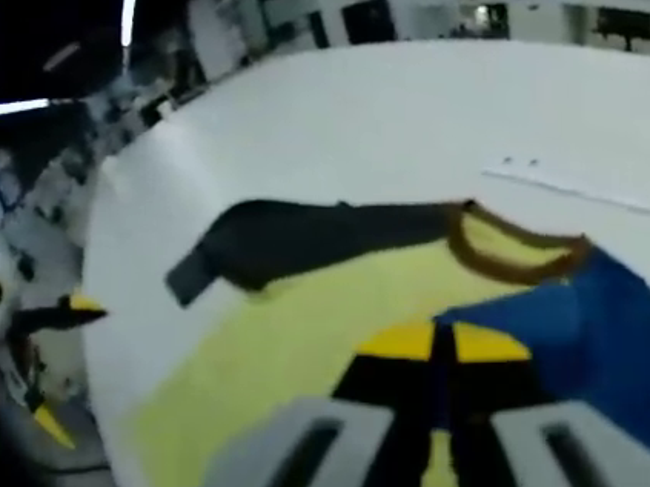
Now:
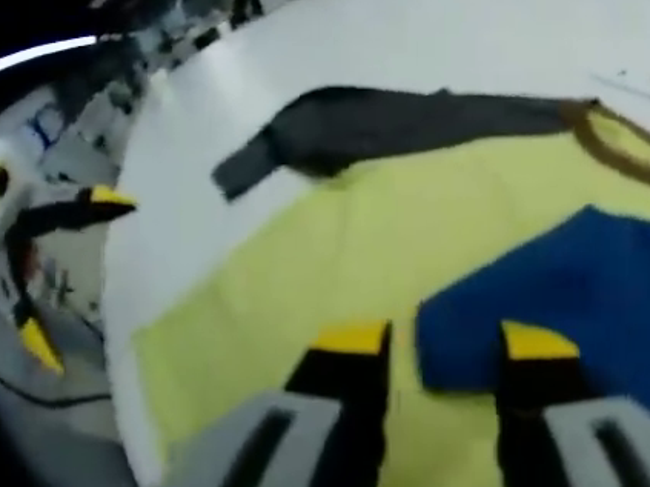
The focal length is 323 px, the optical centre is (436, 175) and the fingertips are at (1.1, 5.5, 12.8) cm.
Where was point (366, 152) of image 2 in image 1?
[283, 270]
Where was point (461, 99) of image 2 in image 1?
[357, 212]
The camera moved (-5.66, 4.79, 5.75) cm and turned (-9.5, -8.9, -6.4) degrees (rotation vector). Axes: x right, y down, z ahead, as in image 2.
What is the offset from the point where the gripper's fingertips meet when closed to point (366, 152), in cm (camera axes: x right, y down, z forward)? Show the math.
Match in image 1: (283, 270)
Lens distortion: too large to triangulate
Estimated depth ≈ 26.1 cm
Right of the camera ≈ -5.8 cm
Down from the camera ≈ -1.8 cm
Offset = (right, down, depth) - fingertips = (-5.8, -1.8, 26.1) - (1.1, 5.5, 12.8) = (-6.9, -7.3, 13.3) cm
Between the fingers? no
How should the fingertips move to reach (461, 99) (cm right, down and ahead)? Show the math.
Match in image 1: (357, 212)
Lens distortion: small
Corrected for the turn = (357, 212) rotated by (9.5, 8.9, 6.4) degrees = (408, 152)
Parallax in x = 408 - 461 = -53 px
Pixels from centre = 408 - 436 = -28 px
Depth = (focal length · move right - pixels from centre · move ahead) / parallax = (323 · (-5.66) - (-28) · 5.75) / (-53) = (-1828.18 - (-161)) / (-53) = -1667.18 / (-53) = 31.5 cm
Right of the camera ≈ 2.5 cm
Down from the camera ≈ -7.6 cm
Offset = (right, down, depth) - fingertips = (2.5, -7.6, 31.5) - (1.1, 5.5, 12.8) = (1.4, -13.1, 18.7) cm
Between the fingers? no
